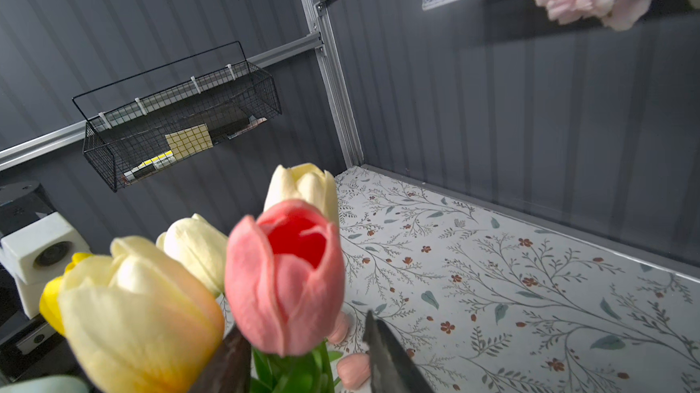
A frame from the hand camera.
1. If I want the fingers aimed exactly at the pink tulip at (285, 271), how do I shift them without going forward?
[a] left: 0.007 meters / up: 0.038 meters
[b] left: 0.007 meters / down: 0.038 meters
a
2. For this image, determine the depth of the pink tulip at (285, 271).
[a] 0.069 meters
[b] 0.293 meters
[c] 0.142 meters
a
